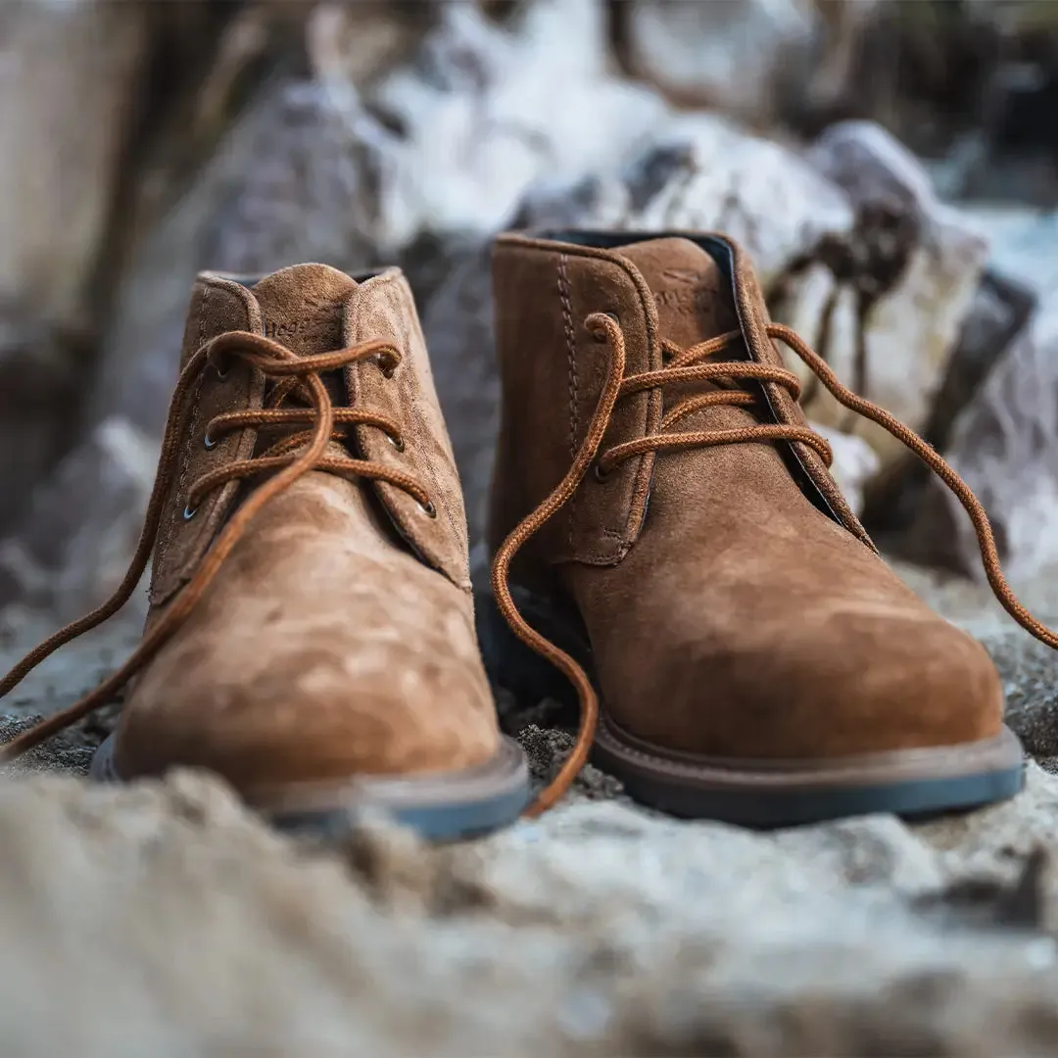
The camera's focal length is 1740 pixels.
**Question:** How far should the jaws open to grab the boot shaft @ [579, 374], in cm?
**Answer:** About 9.9 cm.

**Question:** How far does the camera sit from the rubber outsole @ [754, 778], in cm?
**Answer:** I'd say 43.5 cm.

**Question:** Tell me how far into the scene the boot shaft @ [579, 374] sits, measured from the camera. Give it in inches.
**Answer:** That's 21.3 in.

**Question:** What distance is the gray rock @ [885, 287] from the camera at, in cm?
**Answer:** Looks like 78.1 cm.

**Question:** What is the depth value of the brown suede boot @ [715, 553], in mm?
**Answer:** The camera is 486 mm from the brown suede boot @ [715, 553].

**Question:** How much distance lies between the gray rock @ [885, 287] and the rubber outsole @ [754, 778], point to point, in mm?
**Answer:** 400 mm or so.

